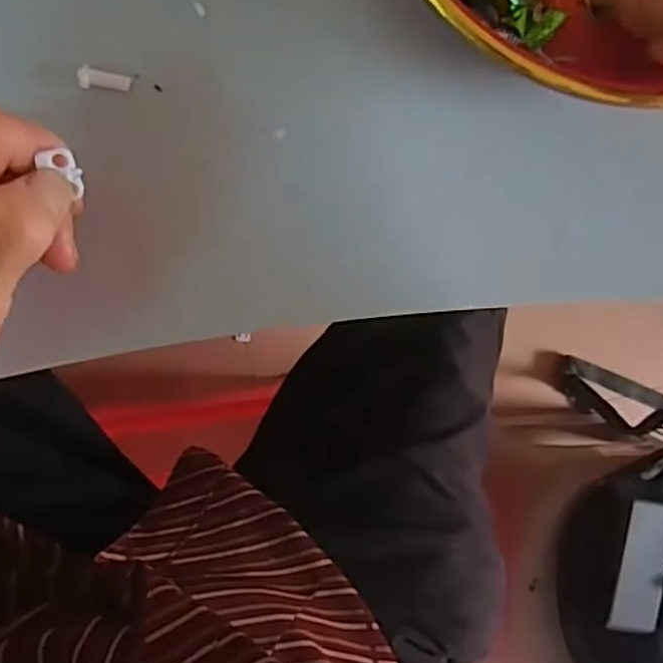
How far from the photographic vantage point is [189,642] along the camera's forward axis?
0.291 meters

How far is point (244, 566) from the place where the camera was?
16.05 inches

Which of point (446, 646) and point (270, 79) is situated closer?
point (270, 79)

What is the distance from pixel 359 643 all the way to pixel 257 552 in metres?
0.078

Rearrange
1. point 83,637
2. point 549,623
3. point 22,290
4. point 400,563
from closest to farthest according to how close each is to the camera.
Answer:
point 22,290 → point 83,637 → point 400,563 → point 549,623

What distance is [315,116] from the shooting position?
0.923ft

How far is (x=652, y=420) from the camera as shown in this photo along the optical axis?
840mm

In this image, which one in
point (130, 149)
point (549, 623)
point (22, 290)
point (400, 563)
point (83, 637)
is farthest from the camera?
point (549, 623)

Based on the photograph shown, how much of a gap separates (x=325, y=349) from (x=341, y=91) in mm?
257

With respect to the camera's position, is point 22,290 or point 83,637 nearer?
point 22,290

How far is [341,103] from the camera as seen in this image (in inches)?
11.12

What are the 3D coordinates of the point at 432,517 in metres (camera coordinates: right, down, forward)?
(0.065, 0.121, 0.459)

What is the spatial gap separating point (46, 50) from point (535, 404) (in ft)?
3.063

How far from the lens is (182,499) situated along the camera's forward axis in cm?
43.5

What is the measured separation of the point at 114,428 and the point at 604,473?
0.584m

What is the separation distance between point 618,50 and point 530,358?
2.640 ft

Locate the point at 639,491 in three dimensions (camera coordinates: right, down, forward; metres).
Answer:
(0.306, 0.161, 0.722)

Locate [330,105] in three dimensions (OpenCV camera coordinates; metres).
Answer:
(-0.001, -0.088, 0.282)

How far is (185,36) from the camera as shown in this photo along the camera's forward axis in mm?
274

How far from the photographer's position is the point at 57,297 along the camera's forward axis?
0.815ft

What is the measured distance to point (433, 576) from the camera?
0.447m

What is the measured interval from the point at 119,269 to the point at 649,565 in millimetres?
612

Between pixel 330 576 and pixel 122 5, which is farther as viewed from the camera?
pixel 330 576
